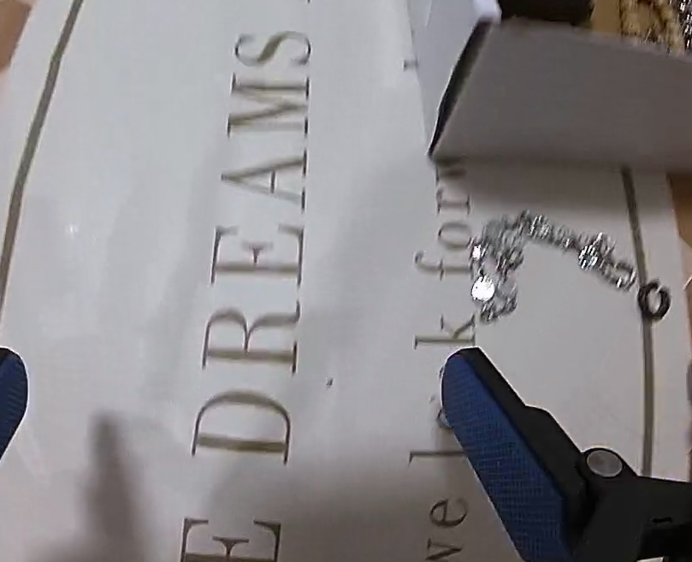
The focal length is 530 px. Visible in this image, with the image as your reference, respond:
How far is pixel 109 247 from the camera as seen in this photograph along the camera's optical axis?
6.19 inches

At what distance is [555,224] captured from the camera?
0.572 ft

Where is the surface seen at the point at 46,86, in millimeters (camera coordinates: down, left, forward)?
(-74, 115, 169)

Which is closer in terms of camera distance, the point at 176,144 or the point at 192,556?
the point at 192,556

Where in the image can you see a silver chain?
(503, 240)

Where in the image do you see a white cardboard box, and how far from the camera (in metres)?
(613, 100), 0.135 metres

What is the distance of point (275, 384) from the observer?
6.00 inches

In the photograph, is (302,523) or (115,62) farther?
(115,62)

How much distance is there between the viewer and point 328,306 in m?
0.160

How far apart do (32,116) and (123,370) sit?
0.105 metres

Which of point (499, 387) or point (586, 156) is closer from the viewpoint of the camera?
point (499, 387)

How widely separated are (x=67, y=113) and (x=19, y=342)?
87 millimetres

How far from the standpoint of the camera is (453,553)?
14.5cm

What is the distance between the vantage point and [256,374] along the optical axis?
15.3 centimetres

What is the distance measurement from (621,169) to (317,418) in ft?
0.472

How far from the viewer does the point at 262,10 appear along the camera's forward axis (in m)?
0.186

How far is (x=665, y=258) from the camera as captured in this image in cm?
17.5

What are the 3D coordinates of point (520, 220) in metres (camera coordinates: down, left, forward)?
(-0.019, -0.060, 0.173)

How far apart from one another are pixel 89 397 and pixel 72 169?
3.14 inches

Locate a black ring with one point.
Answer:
[653, 301]
